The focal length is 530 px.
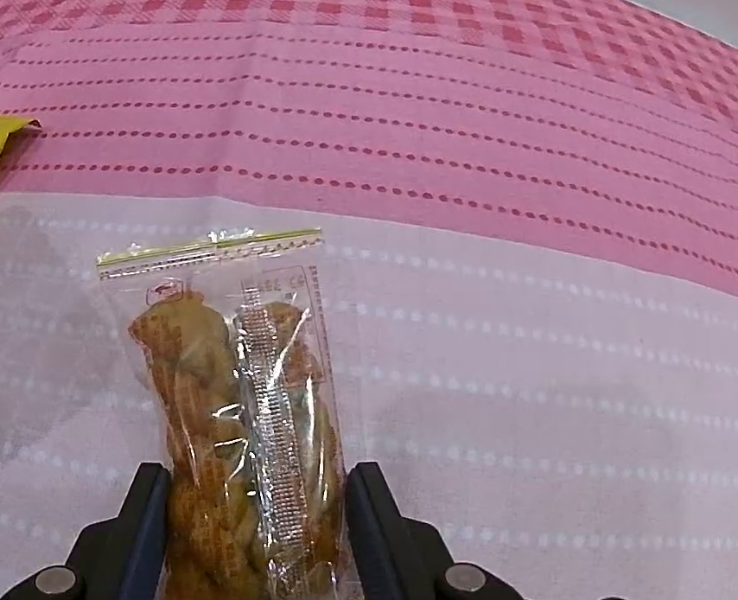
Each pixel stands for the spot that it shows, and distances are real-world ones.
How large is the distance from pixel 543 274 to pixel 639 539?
0.089m

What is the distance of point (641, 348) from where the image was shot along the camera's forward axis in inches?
6.37

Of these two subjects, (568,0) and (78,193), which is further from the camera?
(568,0)

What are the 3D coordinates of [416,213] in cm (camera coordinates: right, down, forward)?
(1.6, -2.9, 18.0)

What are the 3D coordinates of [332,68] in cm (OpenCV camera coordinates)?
(-1.3, -10.4, 22.5)

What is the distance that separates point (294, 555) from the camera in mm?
96

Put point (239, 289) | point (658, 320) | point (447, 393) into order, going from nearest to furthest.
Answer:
point (239, 289), point (447, 393), point (658, 320)

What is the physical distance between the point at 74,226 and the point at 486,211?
0.143 metres

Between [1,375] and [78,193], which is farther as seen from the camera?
[78,193]

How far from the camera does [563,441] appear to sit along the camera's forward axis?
0.140 m

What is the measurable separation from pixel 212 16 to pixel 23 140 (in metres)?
0.123

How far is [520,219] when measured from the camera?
18.5 centimetres

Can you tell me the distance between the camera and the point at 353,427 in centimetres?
13.5

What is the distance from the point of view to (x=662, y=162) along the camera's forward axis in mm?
221

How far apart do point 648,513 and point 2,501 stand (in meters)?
0.181

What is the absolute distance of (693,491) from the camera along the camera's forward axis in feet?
0.447

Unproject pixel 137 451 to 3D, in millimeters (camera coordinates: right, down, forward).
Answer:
(-58, 39, 123)

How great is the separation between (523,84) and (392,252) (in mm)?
131

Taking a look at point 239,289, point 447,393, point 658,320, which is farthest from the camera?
point 658,320

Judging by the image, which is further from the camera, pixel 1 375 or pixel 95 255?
pixel 95 255

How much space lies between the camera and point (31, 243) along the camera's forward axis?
0.156 meters

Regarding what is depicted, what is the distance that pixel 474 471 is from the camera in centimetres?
13.3

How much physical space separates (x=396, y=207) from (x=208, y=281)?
0.267ft
